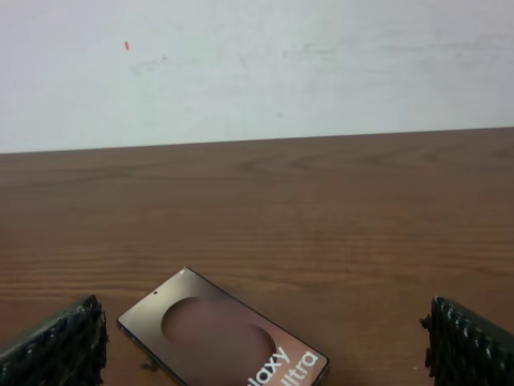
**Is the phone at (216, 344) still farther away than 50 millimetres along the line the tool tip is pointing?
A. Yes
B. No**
A. Yes

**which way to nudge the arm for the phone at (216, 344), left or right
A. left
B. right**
A. left

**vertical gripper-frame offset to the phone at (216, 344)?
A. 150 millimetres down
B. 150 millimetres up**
A. 150 millimetres down

